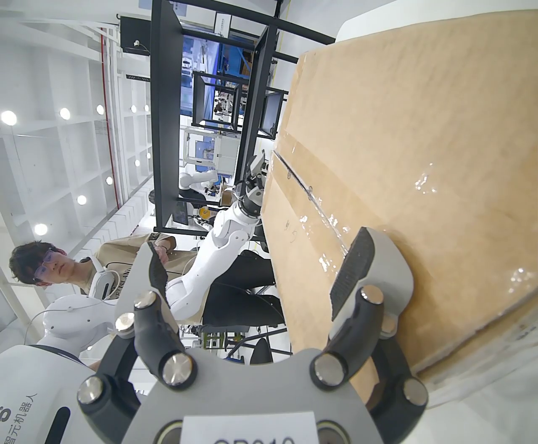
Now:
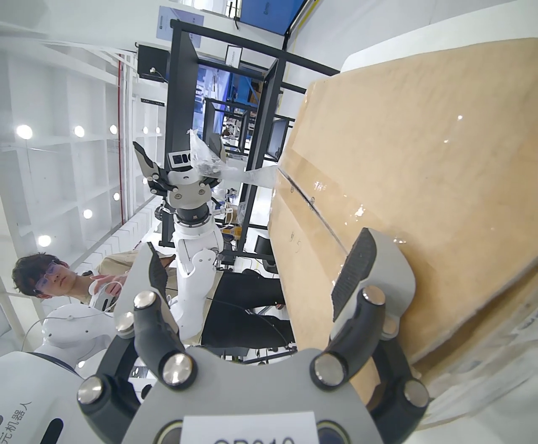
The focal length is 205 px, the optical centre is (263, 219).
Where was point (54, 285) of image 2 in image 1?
[53, 272]
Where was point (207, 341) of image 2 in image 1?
[208, 321]
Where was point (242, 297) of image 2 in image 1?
[241, 279]
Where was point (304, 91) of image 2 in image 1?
[296, 61]
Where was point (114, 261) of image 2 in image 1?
[113, 245]
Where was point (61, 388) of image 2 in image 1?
[66, 377]
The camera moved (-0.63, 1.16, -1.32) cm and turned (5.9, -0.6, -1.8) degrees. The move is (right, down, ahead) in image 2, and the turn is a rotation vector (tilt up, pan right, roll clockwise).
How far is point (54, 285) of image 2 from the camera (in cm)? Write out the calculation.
Match in image 1: (53, 272)
Lens distortion: too large to triangulate
Estimated depth ~ 81.4 cm
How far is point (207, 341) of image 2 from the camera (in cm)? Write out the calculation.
Match in image 1: (208, 321)
Lens distortion: small
With the camera's turn undone = (208, 321) rotated by (-5.9, 0.6, 1.8) degrees = (203, 347)
Parallax in y = 347 - 341 = 6 px, too small to triangulate
Estimated depth ~ 89.4 cm
